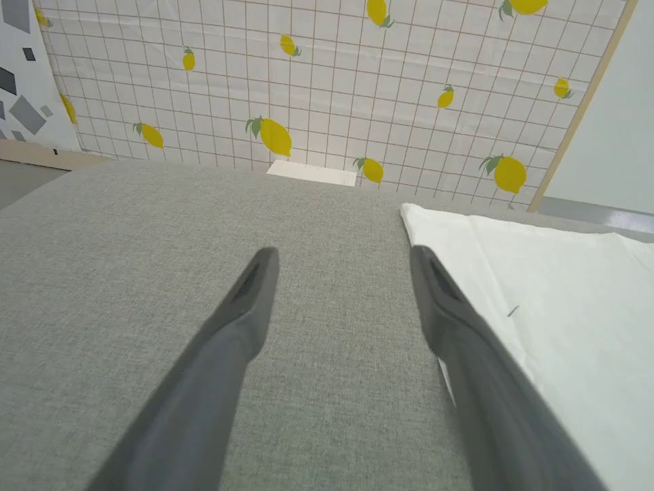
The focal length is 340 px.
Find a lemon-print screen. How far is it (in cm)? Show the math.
Position in the image: (304, 102)
Endpoints: (73, 105), (587, 105)
Size in the image = 587 − 73 = 514 px
Physical size ≈ 119.2 cm
Distance from the camera = focal length × physical size ÷ size in the image = 340 × 119.2 ÷ 514 = 78.8 cm
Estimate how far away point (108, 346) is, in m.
0.18
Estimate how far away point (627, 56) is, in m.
0.75
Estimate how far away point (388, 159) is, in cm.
80.7
